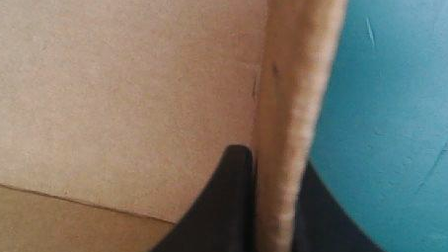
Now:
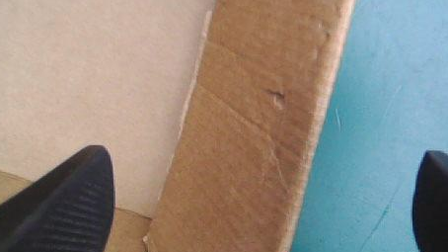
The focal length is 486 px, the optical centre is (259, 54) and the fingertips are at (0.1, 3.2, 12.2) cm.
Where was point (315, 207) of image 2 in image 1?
[344, 150]
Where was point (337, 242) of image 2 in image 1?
[379, 192]
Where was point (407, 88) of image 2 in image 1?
out of view
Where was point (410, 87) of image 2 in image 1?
out of view
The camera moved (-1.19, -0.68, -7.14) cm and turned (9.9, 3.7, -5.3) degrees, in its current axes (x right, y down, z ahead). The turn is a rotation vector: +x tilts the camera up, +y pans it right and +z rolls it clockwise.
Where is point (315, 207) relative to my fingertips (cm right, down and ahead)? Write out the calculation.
In image 1: (344, 150)
Lens distortion: small
Corrected for the turn = (344, 150) rotated by (-9.9, -3.7, 5.3) degrees = (302, 246)
Shift in y = 246 - 207 = 39 px
Pixels from centre = 246 - 54 = 192 px
Depth = (focal length * move down - pixels from centre * move ahead) / shift = (486 * (-0.68) - 192 * (-7.14)) / 39 = (-330.48 - (-1370.88)) / 39 = 1040.4 / 39 = 26.7 cm
Right of the camera = (x - centre x) * depth / focal length = (315 - 259) * 26.7 / 486 = 3.1 cm
Down from the camera = (y - centre y) * depth / focal length = (207 - 54) * 26.7 / 486 = 8.4 cm
From the fingertips = (right, down, depth) - fingertips = (3.1, 8.4, 26.7) - (0.1, 3.2, 12.2) = (3.0, 5.2, 14.5) cm
Would the fingertips close on that exact spot? no
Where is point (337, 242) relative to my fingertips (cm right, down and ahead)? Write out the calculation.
In image 1: (379, 192)
Lens distortion: small
Corrected for the turn = (379, 192) rotated by (-9.9, -3.7, 5.3) degrees = (335, 296)
Shift in y = 296 - 242 = 54 px
Pixels from centre = 296 - 54 = 242 px
Depth = (focal length * move down - pixels from centre * move ahead) / shift = (486 * (-0.68) - 242 * (-7.14)) / 54 = (-330.48 - (-1727.88)) / 54 = 1397.4 / 54 = 25.9 cm
Right of the camera = (x - centre x) * depth / focal length = (337 - 259) * 25.9 / 486 = 4.2 cm
Down from the camera = (y - centre y) * depth / focal length = (242 - 54) * 25.9 / 486 = 10.0 cm
From the fingertips = (right, down, depth) - fingertips = (4.2, 10.0, 25.9) - (0.1, 3.2, 12.2) = (4.1, 6.8, 13.7) cm
Would the fingertips close on that exact spot? no
